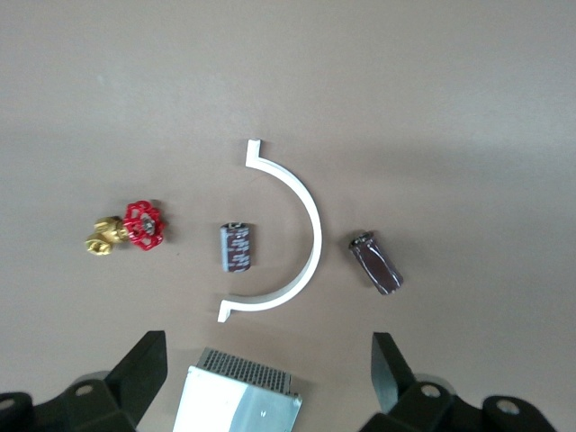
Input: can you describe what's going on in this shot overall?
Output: a few hardware parts are spread out on a plain greyish-beige surface, seen from above: a brass valve with a red handle, a white curved piece, two dark cylinders that look like capacitors, and a metal box with a perforated panel. the black gripper fingers show at the bottom corners and aren't holding anything.
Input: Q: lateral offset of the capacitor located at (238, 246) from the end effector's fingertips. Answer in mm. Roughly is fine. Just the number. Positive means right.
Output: -45
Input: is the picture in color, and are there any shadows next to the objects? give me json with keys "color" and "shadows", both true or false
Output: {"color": true, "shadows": true}
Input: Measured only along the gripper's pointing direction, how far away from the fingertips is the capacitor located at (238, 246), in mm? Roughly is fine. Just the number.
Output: 198
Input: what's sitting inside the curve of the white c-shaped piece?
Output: a small dark cylinder, looks like a capacitor
